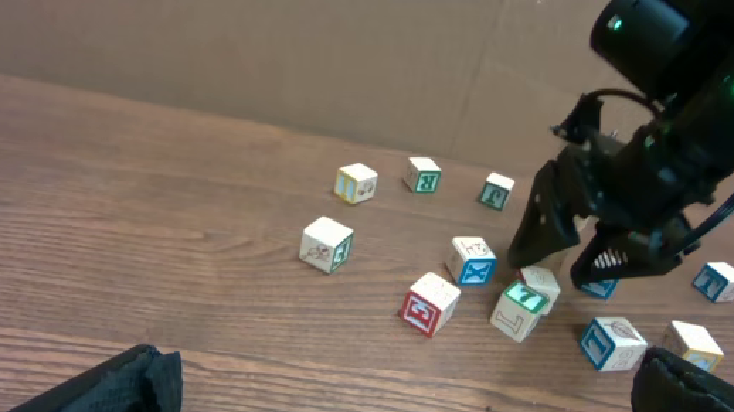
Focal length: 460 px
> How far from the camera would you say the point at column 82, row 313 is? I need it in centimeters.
29.5 cm.
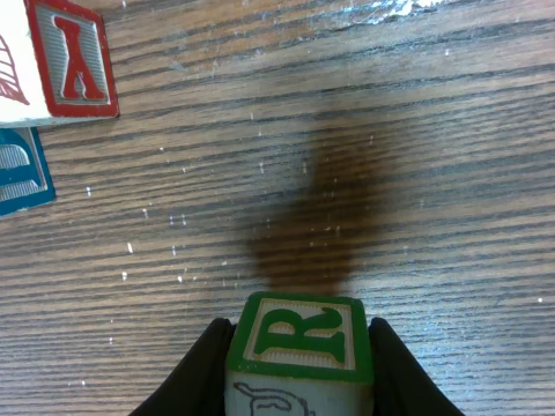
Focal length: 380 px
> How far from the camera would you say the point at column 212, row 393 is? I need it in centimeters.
7.0 cm.
